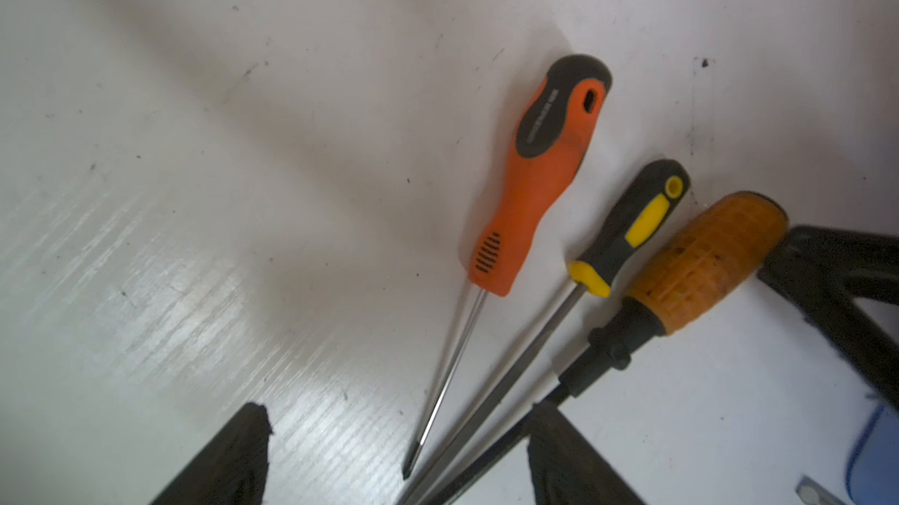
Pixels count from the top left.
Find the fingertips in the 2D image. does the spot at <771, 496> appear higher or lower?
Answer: lower
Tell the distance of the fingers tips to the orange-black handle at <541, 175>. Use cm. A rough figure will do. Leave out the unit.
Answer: 9
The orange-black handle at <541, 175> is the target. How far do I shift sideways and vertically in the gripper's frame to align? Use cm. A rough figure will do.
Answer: 5 right and 4 up
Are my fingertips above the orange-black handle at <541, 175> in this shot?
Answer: no
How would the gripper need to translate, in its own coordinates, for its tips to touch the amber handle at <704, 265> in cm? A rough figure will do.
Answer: 12 right, 1 up and 5 forward
